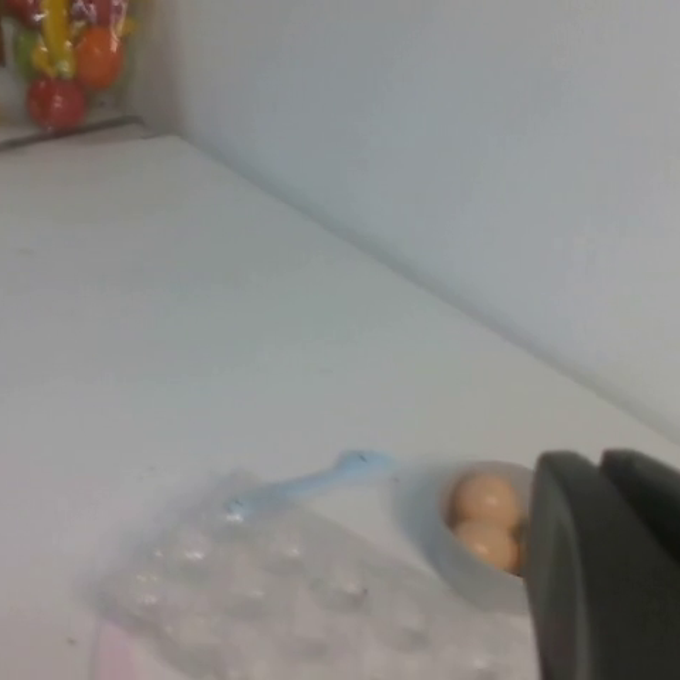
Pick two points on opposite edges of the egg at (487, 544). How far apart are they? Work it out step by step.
True size ≈ 2.6 cm
Opposite edges: (480, 557), (499, 525)
Size in the image = sqrt((499 - 480)^2 + (557 - 525)^2) = 37 px
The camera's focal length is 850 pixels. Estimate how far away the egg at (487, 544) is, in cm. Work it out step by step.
Depth = focal length * true size / size in the image = 850 * 2.6 / 37 = 59.7 cm
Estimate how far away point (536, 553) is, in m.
0.12
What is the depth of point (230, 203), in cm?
108.5
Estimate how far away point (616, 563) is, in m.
0.08
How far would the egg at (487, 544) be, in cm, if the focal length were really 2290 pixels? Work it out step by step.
Depth = focal length * true size / size in the image = 2290 * 2.6 / 37 = 160.9 cm
